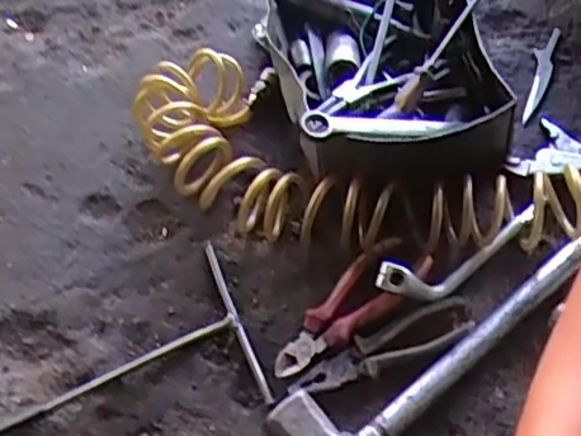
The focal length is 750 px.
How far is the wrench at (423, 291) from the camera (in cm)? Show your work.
Edge pixels: (375, 281), (532, 219)
True size parallel to the image plane ≈ 15.9 cm
Size in pixels = sqrt((532 - 375)^2 + (281 - 219)^2) = 169 px
Distance = focal length * true size / size in pixels = 750 * 15.9 / 169 = 70.6 cm
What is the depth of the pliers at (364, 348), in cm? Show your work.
Edge pixels: (287, 392), (469, 311)
True size parallel to the image plane ≈ 18.0 cm
Size in pixels = sqrt((469 - 287)^2 + (392 - 311)^2) = 199 px
Distance = focal length * true size / size in pixels = 750 * 18.0 / 199 = 67.8 cm
